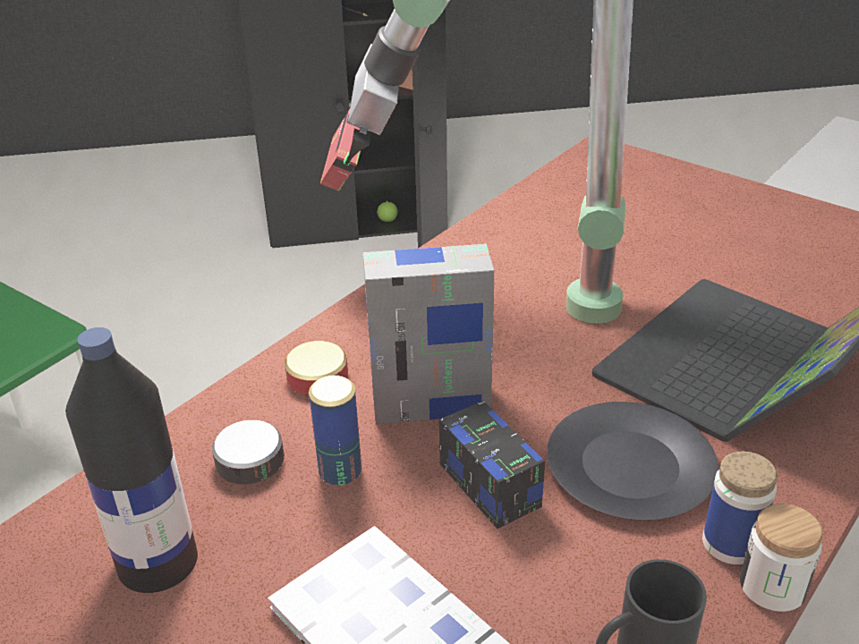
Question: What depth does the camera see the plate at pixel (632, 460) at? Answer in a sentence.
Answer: The distance between the lens and the plate at pixel (632, 460) is 116.4 centimeters.

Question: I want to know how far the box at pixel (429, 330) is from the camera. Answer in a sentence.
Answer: The box at pixel (429, 330) appears at a camera distance of 115.2 centimeters.

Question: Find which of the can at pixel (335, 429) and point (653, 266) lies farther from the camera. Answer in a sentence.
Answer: Depth comparison of the can at pixel (335, 429) and point (653, 266): the farther is point (653, 266).

